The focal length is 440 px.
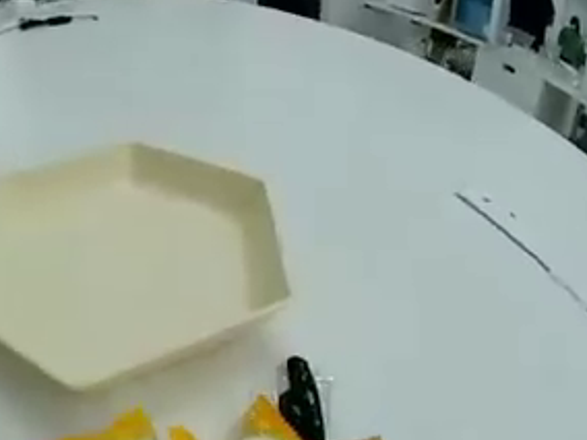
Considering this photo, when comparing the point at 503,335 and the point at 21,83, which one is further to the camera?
the point at 21,83

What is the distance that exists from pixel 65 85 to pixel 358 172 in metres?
0.407

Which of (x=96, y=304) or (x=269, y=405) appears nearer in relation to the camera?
(x=269, y=405)

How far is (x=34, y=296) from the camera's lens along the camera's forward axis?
216 mm

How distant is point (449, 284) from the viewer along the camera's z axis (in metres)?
0.315

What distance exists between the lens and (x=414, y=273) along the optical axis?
0.315 m

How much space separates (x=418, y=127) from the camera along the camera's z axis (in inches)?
22.99

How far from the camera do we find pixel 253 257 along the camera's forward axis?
273mm

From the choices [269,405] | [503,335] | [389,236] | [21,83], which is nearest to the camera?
[269,405]

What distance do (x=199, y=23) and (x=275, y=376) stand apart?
0.961 meters

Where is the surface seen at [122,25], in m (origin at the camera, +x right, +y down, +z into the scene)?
(-0.359, -0.476, 0.913)

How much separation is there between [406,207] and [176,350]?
26.6 centimetres

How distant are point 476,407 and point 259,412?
13.6 cm

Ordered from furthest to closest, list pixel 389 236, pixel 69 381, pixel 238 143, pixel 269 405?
pixel 238 143 > pixel 389 236 > pixel 269 405 > pixel 69 381

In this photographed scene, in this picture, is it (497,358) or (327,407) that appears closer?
(327,407)

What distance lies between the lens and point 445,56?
2789 mm

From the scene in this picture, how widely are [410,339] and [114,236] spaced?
20.3cm

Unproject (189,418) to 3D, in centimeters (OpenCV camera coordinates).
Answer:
(-4.5, 9.3, 18.6)

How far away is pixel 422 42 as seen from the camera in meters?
2.750

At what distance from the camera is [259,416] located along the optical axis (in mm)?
185

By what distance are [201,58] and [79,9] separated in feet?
2.528

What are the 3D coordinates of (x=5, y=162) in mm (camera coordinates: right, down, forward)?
(-263, -65, 346)

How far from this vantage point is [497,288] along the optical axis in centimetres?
32.6
